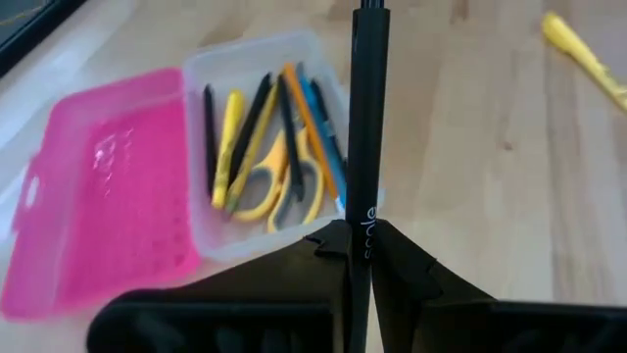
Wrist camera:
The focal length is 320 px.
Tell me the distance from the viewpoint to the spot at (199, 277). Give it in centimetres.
23.1

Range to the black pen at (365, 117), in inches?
3.6

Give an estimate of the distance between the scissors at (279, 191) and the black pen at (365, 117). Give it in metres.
0.169

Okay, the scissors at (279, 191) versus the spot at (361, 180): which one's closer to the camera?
spot at (361, 180)

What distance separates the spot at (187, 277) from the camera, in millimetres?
232

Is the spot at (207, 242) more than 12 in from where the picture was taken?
no

